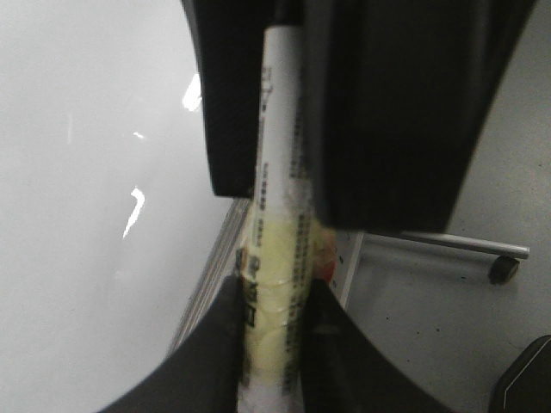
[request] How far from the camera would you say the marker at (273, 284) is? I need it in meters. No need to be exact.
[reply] Approx. 0.09 meters.
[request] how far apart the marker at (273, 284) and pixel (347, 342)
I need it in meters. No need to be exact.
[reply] Approx. 0.02 meters.
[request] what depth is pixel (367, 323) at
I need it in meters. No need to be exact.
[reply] Approx. 1.10 meters.
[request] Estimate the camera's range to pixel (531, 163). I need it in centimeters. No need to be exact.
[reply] Approx. 122 centimeters.
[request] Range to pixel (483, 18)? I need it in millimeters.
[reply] Approx. 63 millimeters.
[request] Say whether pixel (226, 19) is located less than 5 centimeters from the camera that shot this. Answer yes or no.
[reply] No.
